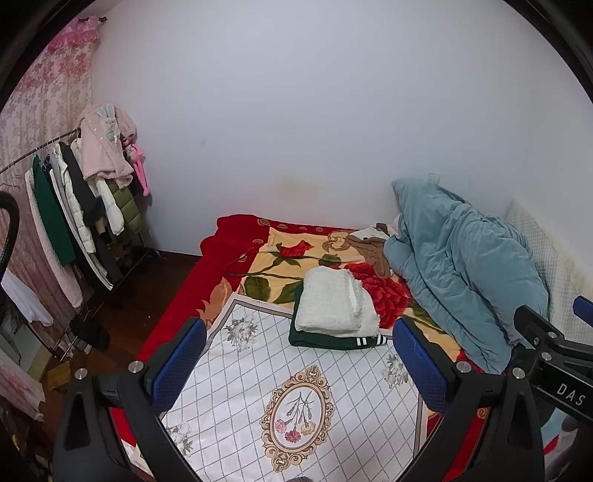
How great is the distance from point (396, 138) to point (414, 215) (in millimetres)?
446

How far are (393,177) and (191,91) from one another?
4.370 ft

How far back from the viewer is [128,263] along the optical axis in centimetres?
168.2

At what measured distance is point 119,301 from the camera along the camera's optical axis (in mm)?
1422

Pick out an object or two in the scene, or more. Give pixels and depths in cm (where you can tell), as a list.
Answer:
- plain pale grey-white wall [297, 111]: 106.1 cm
- red rose-patterned blanket [259, 256]: 121.3 cm
- metal clothes rack [44, 146]

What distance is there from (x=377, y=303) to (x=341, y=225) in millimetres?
631

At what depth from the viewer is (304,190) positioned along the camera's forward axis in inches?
52.93

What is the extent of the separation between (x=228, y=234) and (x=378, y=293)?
3.010ft

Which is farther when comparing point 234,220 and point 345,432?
point 234,220

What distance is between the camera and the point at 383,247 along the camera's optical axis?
1.233 metres

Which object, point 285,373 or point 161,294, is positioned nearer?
point 285,373

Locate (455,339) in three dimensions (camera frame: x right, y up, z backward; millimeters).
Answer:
(682, -381, -769)

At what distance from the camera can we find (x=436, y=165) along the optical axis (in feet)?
3.624

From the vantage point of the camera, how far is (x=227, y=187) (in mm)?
1395

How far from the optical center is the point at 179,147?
1.249 metres

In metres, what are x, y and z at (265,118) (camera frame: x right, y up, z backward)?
(-0.189, 0.744, -1.104)

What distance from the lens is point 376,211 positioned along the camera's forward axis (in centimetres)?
135.1

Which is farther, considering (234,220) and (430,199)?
(234,220)
